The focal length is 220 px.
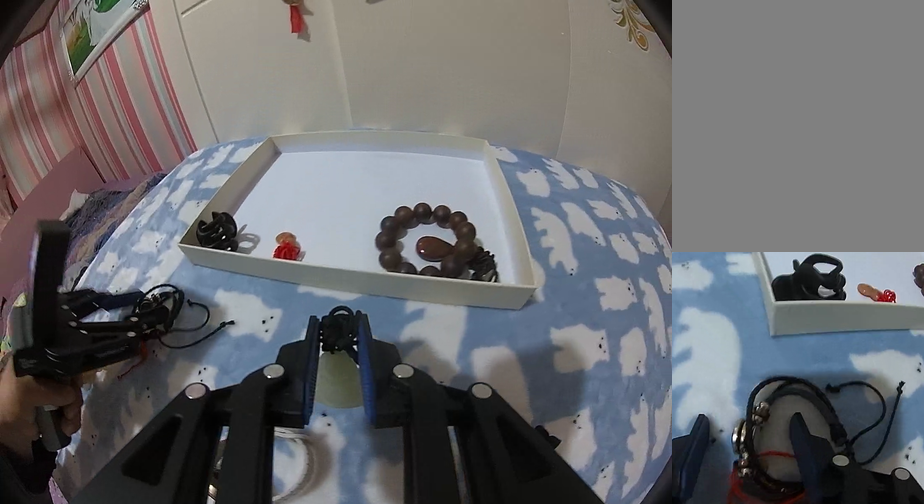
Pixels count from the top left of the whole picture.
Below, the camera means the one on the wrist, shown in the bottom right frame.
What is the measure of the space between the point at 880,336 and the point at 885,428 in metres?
0.078

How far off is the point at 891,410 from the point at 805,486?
0.089 meters

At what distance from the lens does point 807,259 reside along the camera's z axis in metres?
0.135

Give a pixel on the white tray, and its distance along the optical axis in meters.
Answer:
(854, 319), 0.153 meters

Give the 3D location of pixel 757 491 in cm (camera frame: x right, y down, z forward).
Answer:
(-1.7, 5.5, 9.3)

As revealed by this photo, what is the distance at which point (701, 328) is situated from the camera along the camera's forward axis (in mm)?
144

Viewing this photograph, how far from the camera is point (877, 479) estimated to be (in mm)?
79

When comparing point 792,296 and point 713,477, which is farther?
point 792,296

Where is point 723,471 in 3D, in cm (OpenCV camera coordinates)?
(-3.8, 5.2, 10.5)

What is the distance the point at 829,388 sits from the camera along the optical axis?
0.458ft

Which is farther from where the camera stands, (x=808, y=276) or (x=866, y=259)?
(x=866, y=259)

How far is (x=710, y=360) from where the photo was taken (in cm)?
13.4

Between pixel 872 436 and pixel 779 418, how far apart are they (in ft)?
0.201

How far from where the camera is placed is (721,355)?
13.7 centimetres

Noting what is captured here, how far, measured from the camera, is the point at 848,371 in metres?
0.150

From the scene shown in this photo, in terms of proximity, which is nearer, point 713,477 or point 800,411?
point 713,477

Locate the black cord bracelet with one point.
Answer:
[784,424]

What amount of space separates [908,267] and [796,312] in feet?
0.760

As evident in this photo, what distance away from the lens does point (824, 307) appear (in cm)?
13.5
